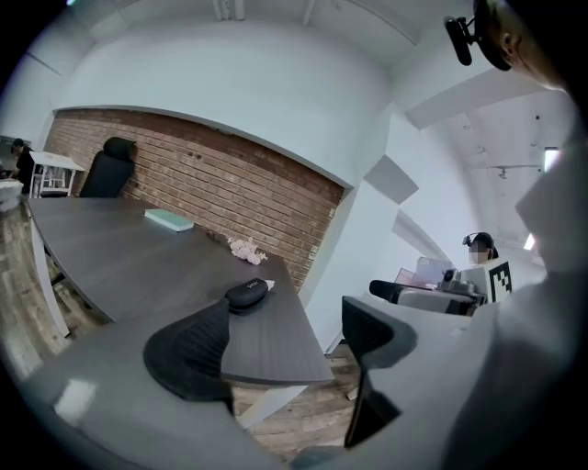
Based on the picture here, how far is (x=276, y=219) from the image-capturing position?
95.8 cm

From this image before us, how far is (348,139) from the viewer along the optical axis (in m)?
0.843

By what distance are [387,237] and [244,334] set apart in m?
1.101

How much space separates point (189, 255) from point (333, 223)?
0.901 metres

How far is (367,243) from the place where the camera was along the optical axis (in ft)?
2.985

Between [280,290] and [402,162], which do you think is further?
[402,162]

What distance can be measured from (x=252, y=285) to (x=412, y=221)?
144.6 cm

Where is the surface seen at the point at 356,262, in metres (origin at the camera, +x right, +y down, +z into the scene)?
(0.454, 0.216, 0.913)

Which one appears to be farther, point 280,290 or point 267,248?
point 267,248

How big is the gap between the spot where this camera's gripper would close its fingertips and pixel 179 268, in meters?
0.450

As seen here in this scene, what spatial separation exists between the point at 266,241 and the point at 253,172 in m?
0.494

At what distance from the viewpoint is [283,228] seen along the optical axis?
977mm

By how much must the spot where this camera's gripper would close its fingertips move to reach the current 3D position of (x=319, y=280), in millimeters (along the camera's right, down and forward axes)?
(178, 270, 783)

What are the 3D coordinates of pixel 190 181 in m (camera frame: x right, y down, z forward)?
(-0.694, -0.354, 0.799)

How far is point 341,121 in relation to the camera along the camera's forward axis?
811mm

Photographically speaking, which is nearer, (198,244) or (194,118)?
(198,244)

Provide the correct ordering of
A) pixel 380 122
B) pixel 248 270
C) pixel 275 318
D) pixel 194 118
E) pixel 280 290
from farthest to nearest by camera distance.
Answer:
pixel 380 122, pixel 194 118, pixel 248 270, pixel 280 290, pixel 275 318

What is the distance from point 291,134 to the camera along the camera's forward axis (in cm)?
76.3

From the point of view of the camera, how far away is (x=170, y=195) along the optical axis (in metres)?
0.778

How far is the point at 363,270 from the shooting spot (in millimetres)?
937

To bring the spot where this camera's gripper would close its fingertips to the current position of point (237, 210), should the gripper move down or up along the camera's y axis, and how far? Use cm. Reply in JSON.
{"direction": "up", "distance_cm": 20.2}

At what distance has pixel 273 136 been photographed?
743 mm

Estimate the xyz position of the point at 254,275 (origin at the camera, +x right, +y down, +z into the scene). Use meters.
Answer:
(-0.159, 0.184, 0.560)

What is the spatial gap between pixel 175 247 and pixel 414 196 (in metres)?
1.760

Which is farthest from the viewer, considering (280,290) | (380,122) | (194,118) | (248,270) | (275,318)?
(380,122)

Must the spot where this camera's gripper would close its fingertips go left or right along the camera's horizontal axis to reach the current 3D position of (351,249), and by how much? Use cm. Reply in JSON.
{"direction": "right", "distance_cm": 39.6}

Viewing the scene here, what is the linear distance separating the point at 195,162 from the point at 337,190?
1063 mm
